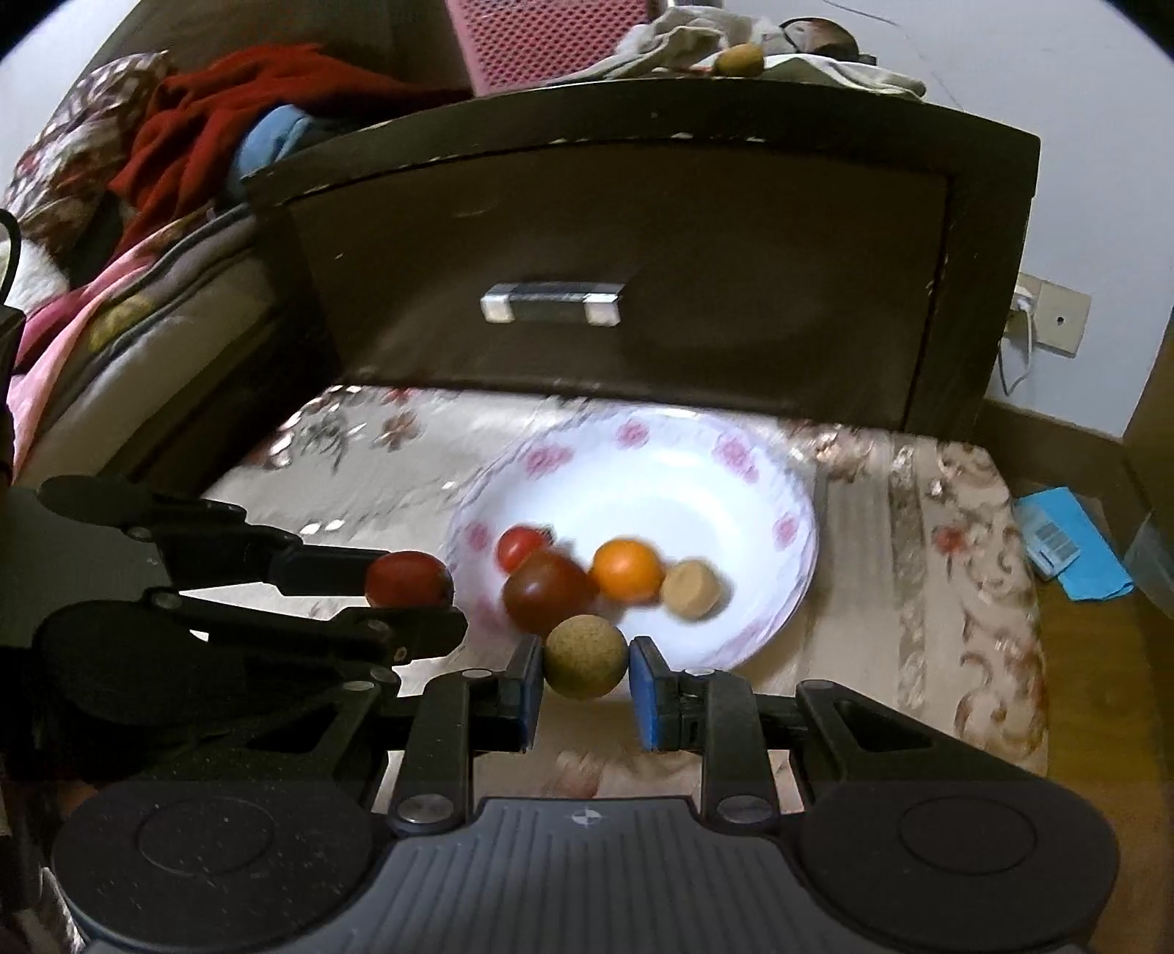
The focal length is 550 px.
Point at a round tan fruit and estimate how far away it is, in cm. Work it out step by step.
Position in the image: (585, 654)
Opposite edges: (583, 614), (588, 699)
Span in the image = sqrt((588 - 583)**2 + (699 - 614)**2) = 85 px
Real span ~ 2.2 cm
Distance = focal length * real span / span in the image = 550 * 2.2 / 85 = 14.2 cm
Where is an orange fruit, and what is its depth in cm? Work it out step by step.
Position in the image: (626, 570)
Opposite edges: (592, 562), (662, 581)
Span in the image = sqrt((662 - 592)**2 + (581 - 562)**2) = 73 px
Real span ~ 3.3 cm
Distance = focal length * real span / span in the image = 550 * 3.3 / 73 = 24.9 cm
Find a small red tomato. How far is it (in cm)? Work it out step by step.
Position in the image: (521, 547)
Opposite edges: (496, 561), (540, 529)
Span in the image = sqrt((540 - 496)**2 + (561 - 529)**2) = 54 px
Real span ~ 2.7 cm
Distance = focal length * real span / span in the image = 550 * 2.7 / 54 = 27.5 cm
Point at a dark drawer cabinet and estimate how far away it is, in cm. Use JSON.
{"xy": [632, 249], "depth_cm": 28.5}
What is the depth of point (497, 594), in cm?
26.4
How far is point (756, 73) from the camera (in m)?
0.221
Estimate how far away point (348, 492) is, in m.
0.358
